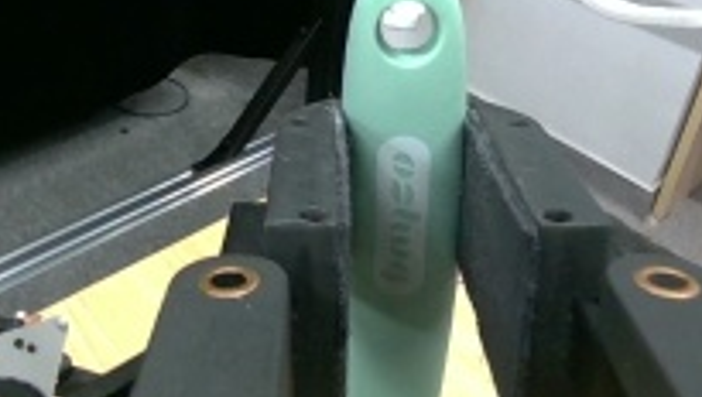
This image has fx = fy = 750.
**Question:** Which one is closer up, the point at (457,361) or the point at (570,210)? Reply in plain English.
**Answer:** I'd say the point at (570,210).

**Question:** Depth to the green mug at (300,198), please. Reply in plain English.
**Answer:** This photo doesn't show any green mug.

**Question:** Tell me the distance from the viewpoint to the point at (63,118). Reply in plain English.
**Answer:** About 156.2 cm from the camera.

